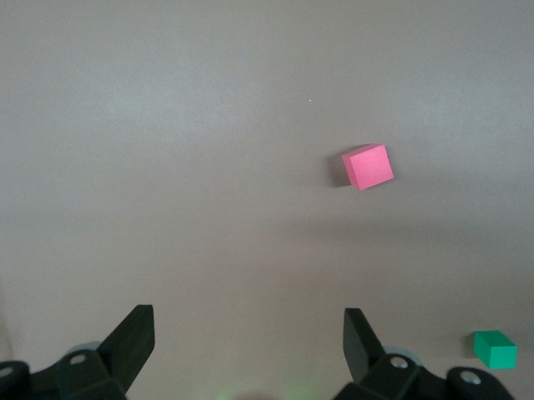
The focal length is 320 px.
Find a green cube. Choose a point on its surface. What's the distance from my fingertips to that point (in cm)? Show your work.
Where the fingertips would meet: at (249, 325), depth ~ 16.4 cm
Green cube: at (496, 349), depth ~ 61.2 cm
Forward = object depth - fingertip depth = 61.2 - 16.4 = 44.8 cm
Right of the fingertips ~ 44.2 cm
Down from the fingertips ~ 21.7 cm
Distance = sqrt(forward**2 + right**2 + down**2) = sqrt(44.8**2 + 44.2**2 + 21.7**2) = 66.6 cm
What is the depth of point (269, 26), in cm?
54.5
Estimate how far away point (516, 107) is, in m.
0.570
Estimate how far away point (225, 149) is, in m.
0.588
